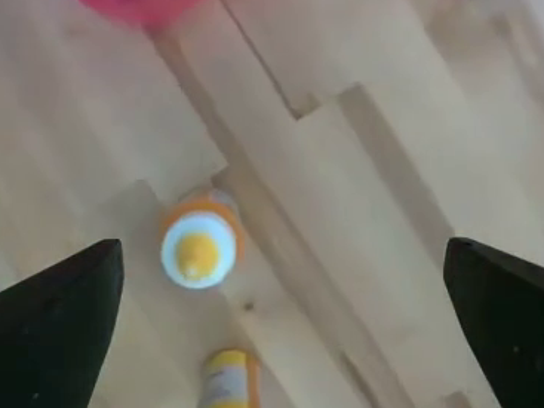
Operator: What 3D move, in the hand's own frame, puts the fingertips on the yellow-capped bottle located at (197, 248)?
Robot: 0.029 meters left, 0.025 meters down, 0.055 meters forward
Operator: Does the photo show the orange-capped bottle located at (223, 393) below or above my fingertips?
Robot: below
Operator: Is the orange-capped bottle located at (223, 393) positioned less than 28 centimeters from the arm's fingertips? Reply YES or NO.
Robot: YES
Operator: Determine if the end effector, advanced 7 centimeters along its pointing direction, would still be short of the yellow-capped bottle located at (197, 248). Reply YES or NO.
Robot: NO
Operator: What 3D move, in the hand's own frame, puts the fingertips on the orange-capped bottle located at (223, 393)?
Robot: 0.023 meters left, 0.113 meters down, 0.079 meters forward
